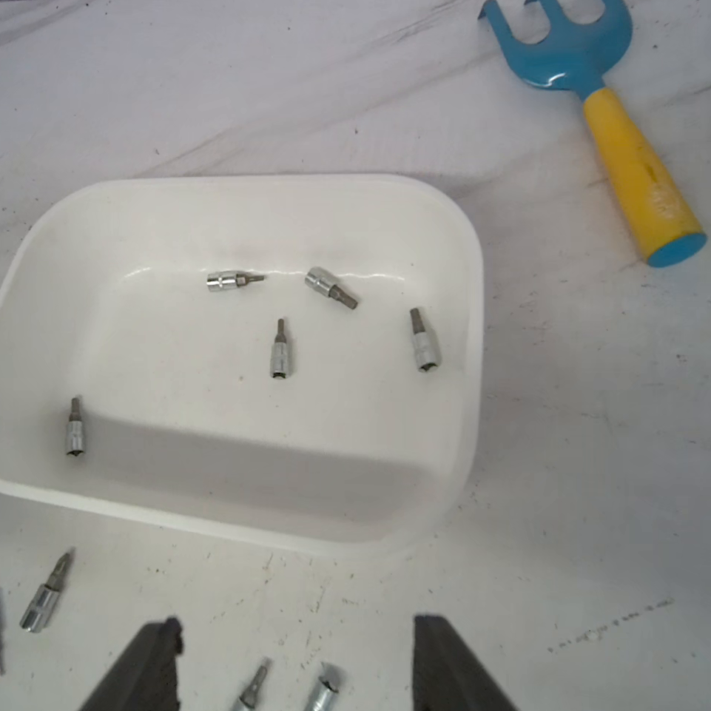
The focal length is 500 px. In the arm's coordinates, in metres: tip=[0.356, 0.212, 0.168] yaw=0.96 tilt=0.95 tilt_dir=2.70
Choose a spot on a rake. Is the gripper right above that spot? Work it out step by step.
Rake: at (586, 66)
Where the gripper would land: (367, 637)
Error right in the picture ≈ 0.147 m
Error up in the picture ≈ 0.278 m
Picture right, in the arm's axes = (cos(yaw), sin(yaw)) = (cos(0.96), sin(0.96)) = (0.574, 0.819)
Picture up, in the arm's axes = (-sin(yaw), cos(yaw)) = (-0.819, 0.574)
Move = error right × picture right + error up × picture up = 0.147 × (0.574, 0.819) + 0.278 × (-0.819, 0.574) = (-0.143, 0.280) m
New position = tip + move = (0.356, 0.212) + (-0.143, 0.280) = (0.213, 0.492) m
Length of the move = √((-0.143)² + 0.280²) = 0.314 m
Lined up (within 0.02 m)? 0.314 ≥ 0.02, so no
